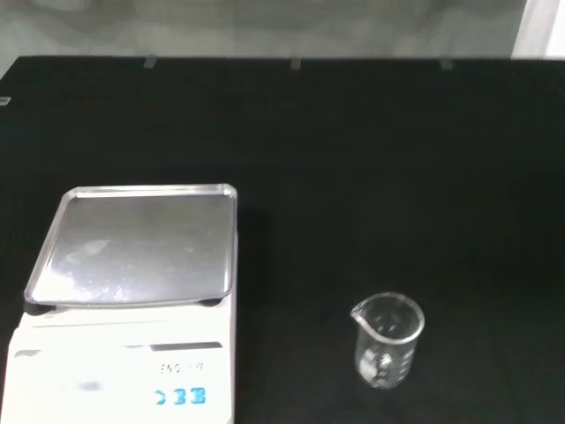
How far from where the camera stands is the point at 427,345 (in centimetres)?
52.7

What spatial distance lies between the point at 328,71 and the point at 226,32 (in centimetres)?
41.6

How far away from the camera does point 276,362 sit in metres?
0.513

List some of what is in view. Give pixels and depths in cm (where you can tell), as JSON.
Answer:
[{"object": "scale", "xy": [131, 299], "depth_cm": 47.9}, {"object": "beaker", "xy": [388, 340]}]

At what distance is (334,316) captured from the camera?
1.811 feet

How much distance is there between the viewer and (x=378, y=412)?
1.565ft

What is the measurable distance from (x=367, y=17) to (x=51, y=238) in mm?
953

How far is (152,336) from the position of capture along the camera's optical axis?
1.538ft

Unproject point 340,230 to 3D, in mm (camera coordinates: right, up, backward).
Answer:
(66, -22, -644)

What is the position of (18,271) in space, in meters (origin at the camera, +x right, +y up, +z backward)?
(-0.292, -0.064, -0.596)

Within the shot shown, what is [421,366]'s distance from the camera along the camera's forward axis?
1.676 feet

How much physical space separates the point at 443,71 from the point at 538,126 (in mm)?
202

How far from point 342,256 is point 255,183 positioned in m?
0.168

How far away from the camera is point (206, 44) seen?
4.164 ft

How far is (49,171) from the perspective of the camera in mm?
724

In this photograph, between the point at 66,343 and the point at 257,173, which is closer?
the point at 66,343

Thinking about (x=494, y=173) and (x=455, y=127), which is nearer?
(x=494, y=173)

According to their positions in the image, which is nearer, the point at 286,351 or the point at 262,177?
the point at 286,351
